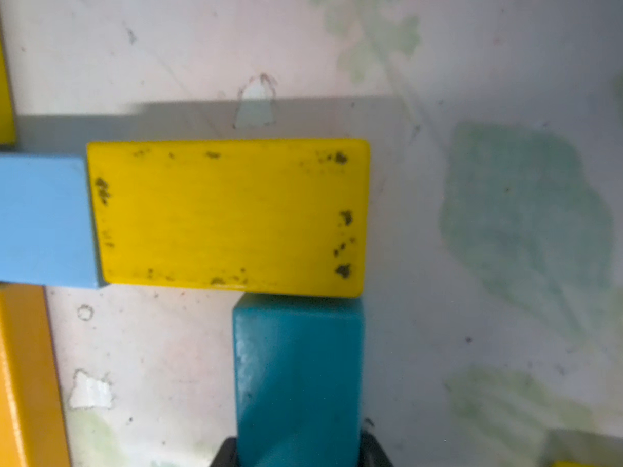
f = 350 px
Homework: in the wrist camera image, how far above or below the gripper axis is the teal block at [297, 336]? up: 4.0 centimetres
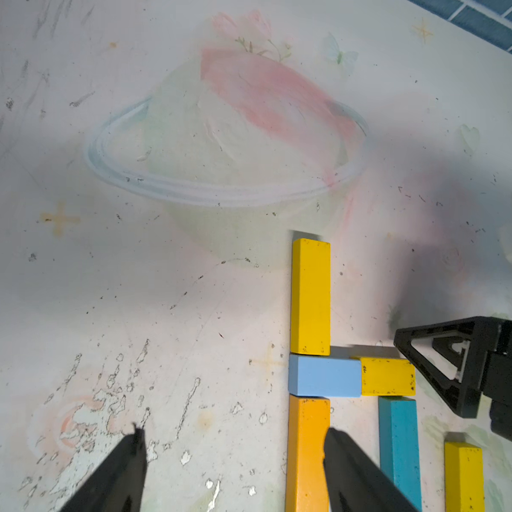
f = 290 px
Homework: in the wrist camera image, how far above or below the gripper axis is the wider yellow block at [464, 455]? down: 17.1 centimetres
